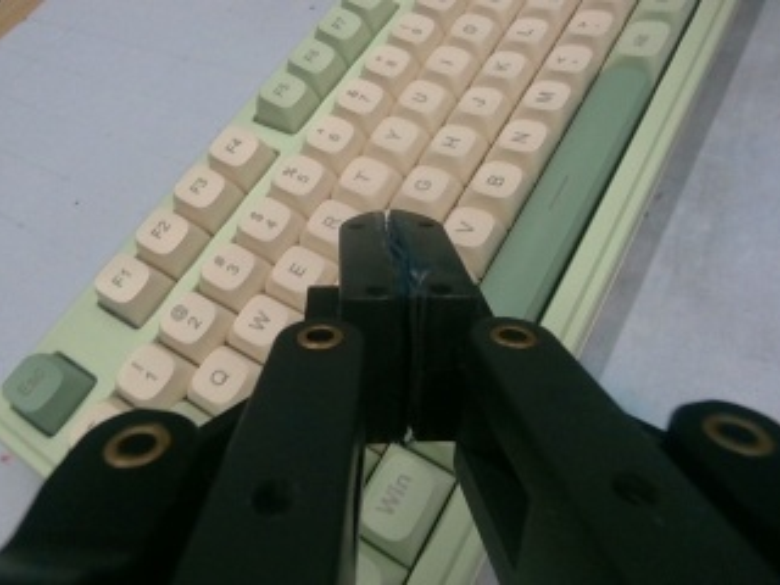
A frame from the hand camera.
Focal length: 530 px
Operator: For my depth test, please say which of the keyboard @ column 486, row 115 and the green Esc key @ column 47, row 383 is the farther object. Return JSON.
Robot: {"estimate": "keyboard"}
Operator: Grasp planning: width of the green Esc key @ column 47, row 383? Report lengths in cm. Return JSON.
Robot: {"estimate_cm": 2.0}
